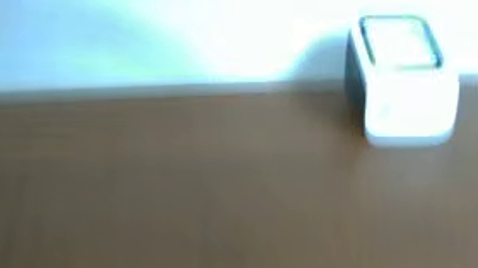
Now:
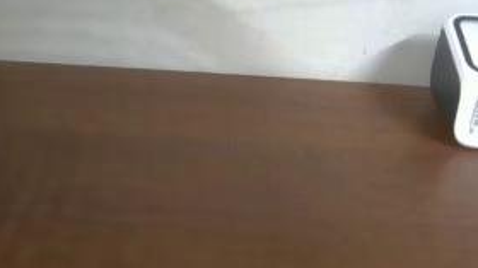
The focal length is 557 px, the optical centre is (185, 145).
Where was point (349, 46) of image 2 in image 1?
[268, 51]
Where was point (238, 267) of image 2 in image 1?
out of view
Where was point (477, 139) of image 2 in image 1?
[384, 135]
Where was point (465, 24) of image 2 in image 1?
[368, 23]
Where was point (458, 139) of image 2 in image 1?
[368, 136]
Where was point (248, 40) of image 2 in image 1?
[175, 53]
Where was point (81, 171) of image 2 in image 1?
[29, 201]
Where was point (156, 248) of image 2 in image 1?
out of view
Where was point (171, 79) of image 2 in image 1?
[107, 97]
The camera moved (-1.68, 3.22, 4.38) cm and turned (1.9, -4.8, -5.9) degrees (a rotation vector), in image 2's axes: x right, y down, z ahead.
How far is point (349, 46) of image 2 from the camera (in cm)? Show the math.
Same point in image 1: (268, 51)
Lens distortion: small
Corrected for the turn = (268, 51) rotated by (-1.9, 4.8, 5.9) degrees = (324, 80)
Disparity in y = 80 − 46 = 34 px
Pixels from centre = 80 − 145 = -65 px
Depth = (focal length × move down − pixels from centre × move ahead) ÷ disparity = (557 × 3.22 − (-65) × 4.38) ÷ 34 = (1793.54 − (-284.7)) ÷ 34 = 2078.24 ÷ 34 = 61.1 cm
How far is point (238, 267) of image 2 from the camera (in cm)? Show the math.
Same point in image 1: out of view, so can't triangulate
Depth by eye ≈ 35.9 cm
